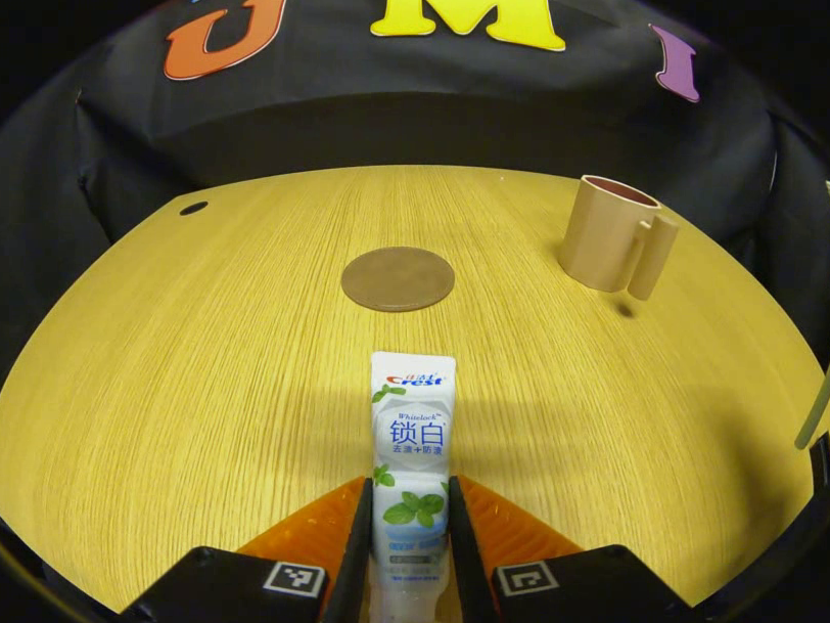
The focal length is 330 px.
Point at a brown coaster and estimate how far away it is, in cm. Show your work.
Location: (398, 280)
Endpoints: (341, 279), (453, 279)
Apparent span = 453 - 341 = 112 px
True span ≈ 8.9 cm
Depth = focal length × true span / apparent span = 330 × 8.9 / 112 = 26.2 cm
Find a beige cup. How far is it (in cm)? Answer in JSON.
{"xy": [619, 234], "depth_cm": 20.2}
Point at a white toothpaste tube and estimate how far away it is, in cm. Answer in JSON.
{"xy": [411, 377], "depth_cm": 13.1}
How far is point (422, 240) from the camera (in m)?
0.30
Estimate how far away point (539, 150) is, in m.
0.48
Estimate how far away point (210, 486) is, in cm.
13.7
